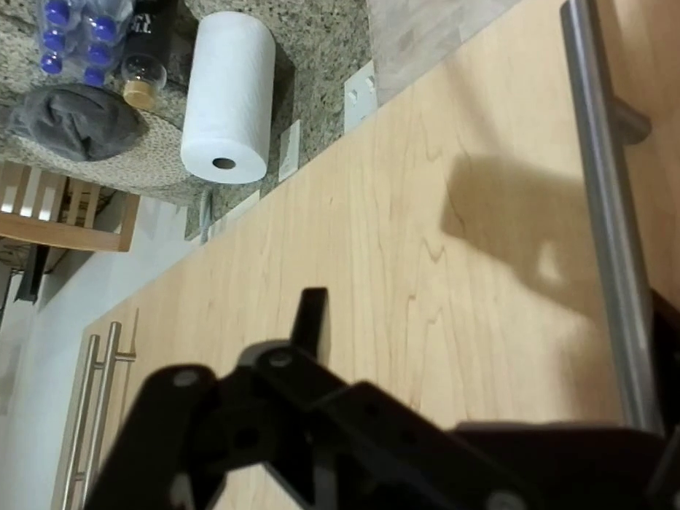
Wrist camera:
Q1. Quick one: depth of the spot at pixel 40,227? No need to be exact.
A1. ~155 centimetres

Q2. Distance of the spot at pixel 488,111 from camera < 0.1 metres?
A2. No

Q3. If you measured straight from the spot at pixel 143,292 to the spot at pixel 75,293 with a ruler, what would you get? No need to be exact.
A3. ~226 centimetres

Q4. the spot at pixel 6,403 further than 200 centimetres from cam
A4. Yes

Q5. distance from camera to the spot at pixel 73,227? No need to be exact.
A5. ~160 centimetres

